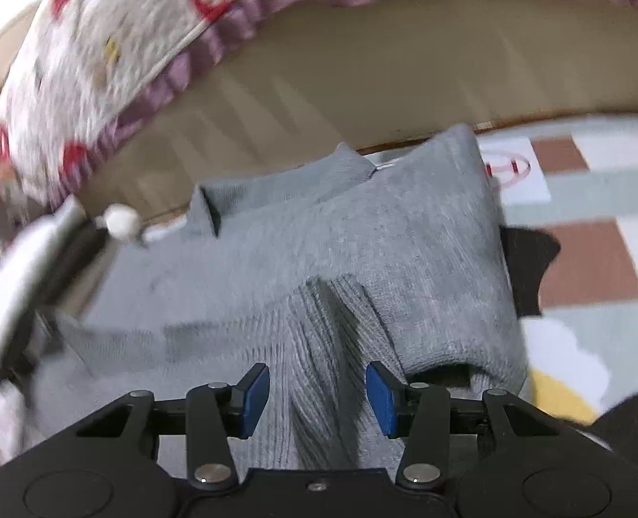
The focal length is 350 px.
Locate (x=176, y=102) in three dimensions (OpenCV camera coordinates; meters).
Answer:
(-0.203, -0.230, 0.445)

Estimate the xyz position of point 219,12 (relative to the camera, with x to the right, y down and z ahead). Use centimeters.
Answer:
(-11.0, -28.3, 31.8)

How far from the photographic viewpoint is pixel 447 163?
0.790 ft

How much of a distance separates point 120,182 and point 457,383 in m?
0.691

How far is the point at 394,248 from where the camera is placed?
216 millimetres

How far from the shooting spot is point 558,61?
0.249 metres

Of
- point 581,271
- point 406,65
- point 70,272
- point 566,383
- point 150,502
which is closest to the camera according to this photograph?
point 150,502

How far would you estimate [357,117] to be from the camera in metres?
0.391

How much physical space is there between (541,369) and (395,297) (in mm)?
90

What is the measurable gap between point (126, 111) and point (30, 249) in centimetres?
29.9

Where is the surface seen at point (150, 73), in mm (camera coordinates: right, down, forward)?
(-233, -265, 405)

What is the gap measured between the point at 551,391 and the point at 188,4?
1.611 ft

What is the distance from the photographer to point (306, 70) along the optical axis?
364 mm

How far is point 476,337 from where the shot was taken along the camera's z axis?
0.149 m

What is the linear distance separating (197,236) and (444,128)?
0.319 meters

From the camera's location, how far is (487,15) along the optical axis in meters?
0.249

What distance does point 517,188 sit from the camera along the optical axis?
0.245 metres

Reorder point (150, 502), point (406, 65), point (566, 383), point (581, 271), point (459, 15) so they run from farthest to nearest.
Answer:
point (406, 65)
point (459, 15)
point (581, 271)
point (566, 383)
point (150, 502)

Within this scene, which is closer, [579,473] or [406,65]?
[579,473]

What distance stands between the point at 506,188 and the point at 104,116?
22.99 inches

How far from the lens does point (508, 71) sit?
0.283 metres

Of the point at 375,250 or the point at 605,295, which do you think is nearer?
the point at 605,295
